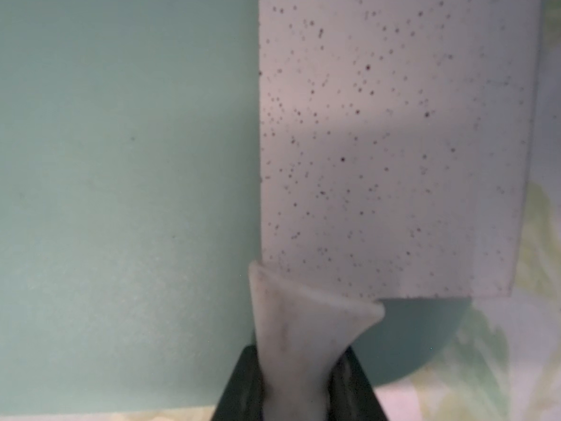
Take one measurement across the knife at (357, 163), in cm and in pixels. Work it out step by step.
Physical size ≈ 7.4 cm
Opposite edges: (260, 161), (527, 167)
Size in the image = √((527 − 260)² + (167 − 161)²) = 267 px
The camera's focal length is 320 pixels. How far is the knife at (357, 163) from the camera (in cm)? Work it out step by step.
Depth = focal length × physical size / size in the image = 320 × 7.4 / 267 = 8.9 cm
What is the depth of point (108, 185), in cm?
9.1
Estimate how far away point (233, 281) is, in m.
0.097
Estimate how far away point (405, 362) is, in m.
0.104
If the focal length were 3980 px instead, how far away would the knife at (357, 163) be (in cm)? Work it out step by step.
Depth = focal length × physical size / size in the image = 3980 × 7.4 / 267 = 110.3 cm
